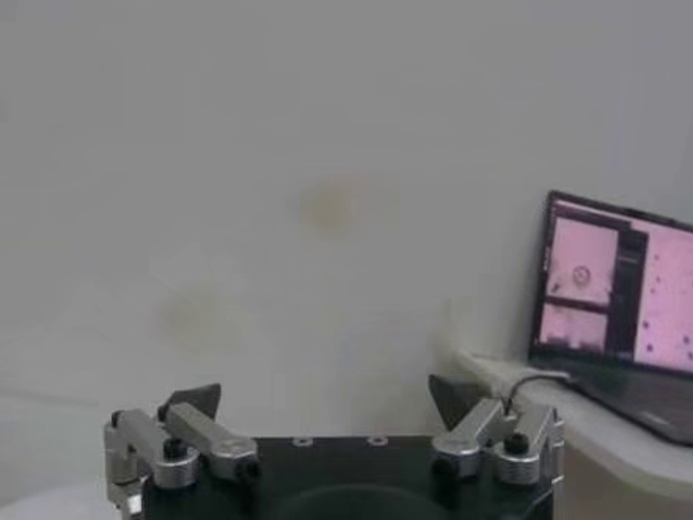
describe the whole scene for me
A black gripper base with two silver jointed fingers and dark tips sits along the bottom of the view. Behind it is a plain pale grey wall with a few faint yellowish stains. On the right, an open laptop with a pinkish display rests on a white surface with a rounded edge.
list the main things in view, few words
Gripper, open laptop, pale wall, white surface
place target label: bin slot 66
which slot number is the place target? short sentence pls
The place target is slot 66.
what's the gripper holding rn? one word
Nothing
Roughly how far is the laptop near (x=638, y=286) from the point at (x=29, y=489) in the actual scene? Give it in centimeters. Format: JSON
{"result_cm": 83.9}
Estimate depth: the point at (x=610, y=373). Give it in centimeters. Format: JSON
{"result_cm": 75.4}
